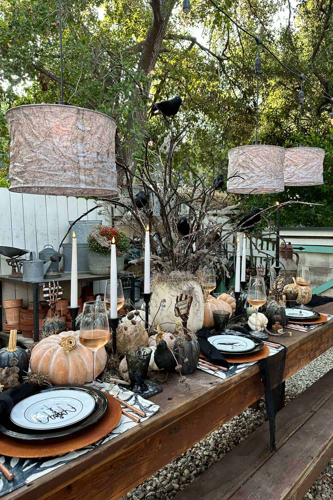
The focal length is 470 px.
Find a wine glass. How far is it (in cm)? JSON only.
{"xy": [94, 328], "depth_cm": 134.4}
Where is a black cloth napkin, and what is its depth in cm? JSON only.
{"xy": [271, 383], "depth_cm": 162.0}
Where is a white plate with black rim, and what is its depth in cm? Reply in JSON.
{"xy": [52, 409], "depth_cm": 120.1}
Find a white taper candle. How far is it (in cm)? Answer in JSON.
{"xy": [113, 281], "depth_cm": 145.9}
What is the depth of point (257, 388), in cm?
166.8
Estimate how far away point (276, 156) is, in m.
2.18
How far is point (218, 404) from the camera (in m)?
1.49
